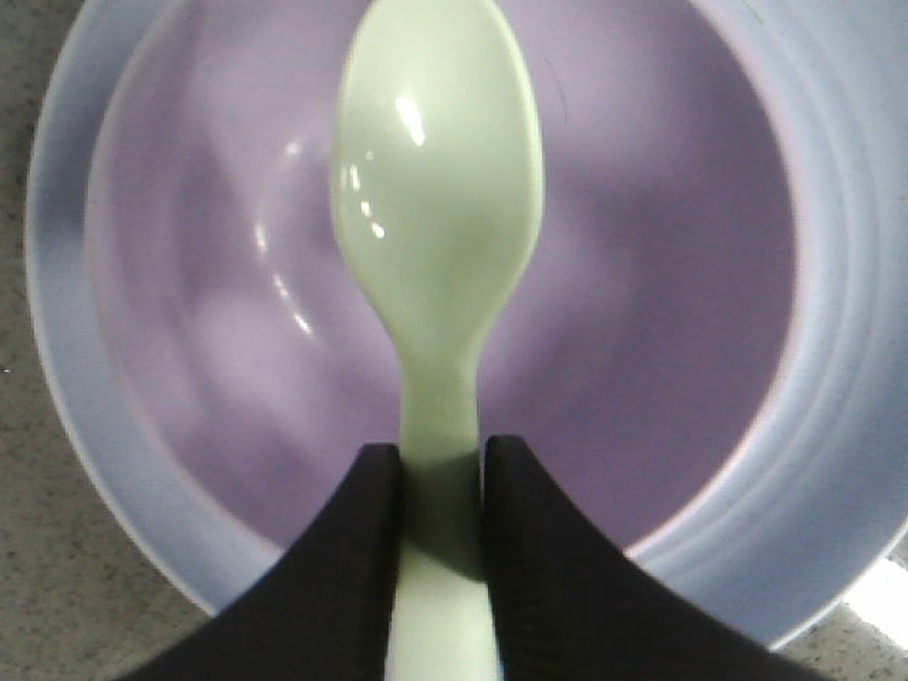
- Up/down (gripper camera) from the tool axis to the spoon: up
